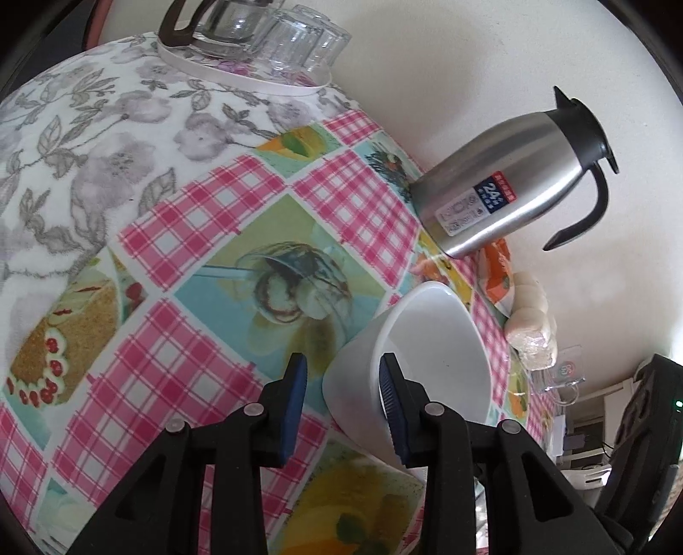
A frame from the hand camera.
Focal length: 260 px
<question>Tell me the distance from the camera to the spot at (190, 267). (in millimeters) Answer in JSON.</question>
<answer>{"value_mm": 128}</answer>
<question>Need to know the nearer one: the spot at (562, 335) or the spot at (398, 492). Answer in JSON.</question>
<answer>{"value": "spot at (398, 492)"}</answer>
<question>Tell me the distance from the camera to the spot at (555, 243). (in millimeters) Answer in JSON.</question>
<answer>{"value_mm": 241}</answer>
